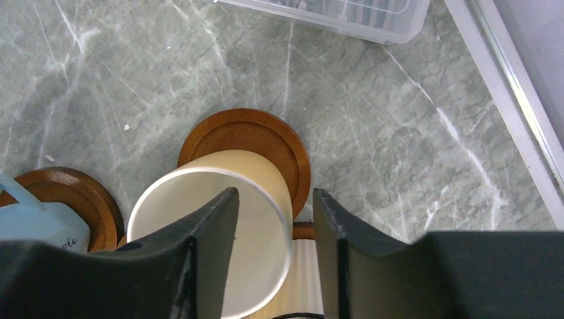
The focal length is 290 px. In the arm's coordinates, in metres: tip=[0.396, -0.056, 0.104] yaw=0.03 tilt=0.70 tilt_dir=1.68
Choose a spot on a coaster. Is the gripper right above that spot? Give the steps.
Coaster: pixel (57, 184)
Going straight down, the gripper lands at: (276, 193)
Gap right in the picture ≈ -0.197 m
Gap up in the picture ≈ -0.019 m (as if seen from straight overhead; perspective puts the point's pixel above the landing spot)
Picture right, in the arm's axes = (cos(yaw), sin(yaw)) = (cos(0.03), sin(0.03)) = (1.000, 0.030)
Picture up, in the arm's axes = (-sin(yaw), cos(yaw)) = (-0.030, 1.000)
Move = gap right * picture right + gap up * picture up = -0.197 * (1.000, 0.030) + (-0.019) * (-0.030, 1.000) = (-0.196, -0.025) m
New position = tip + move = (0.396, -0.056) + (-0.196, -0.025) = (0.200, -0.081) m
Length of the move = sqrt((-0.196)^2 + (-0.025)^2) = 0.198 m
Lined up (within 0.02 m)? 0.198 >= 0.02, so no
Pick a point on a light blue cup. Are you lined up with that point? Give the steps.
Light blue cup: pixel (46, 222)
Going straight down, the gripper lands at: (276, 193)
Gap right in the picture ≈ -0.174 m
Gap up in the picture ≈ -0.037 m
Picture right, in the arm's axes = (cos(yaw), sin(yaw)) = (cos(0.03), sin(0.03)) = (1.000, 0.030)
Picture up, in the arm's axes = (-sin(yaw), cos(yaw)) = (-0.030, 1.000)
Move = gap right * picture right + gap up * picture up = -0.174 * (1.000, 0.030) + (-0.037) * (-0.030, 1.000) = (-0.173, -0.042) m
New position = tip + move = (0.396, -0.056) + (-0.173, -0.042) = (0.223, -0.098) m
Length of the move = sqrt((-0.173)^2 + (-0.042)^2) = 0.178 m
Lined up (within 0.02 m)? 0.178 >= 0.02, so no
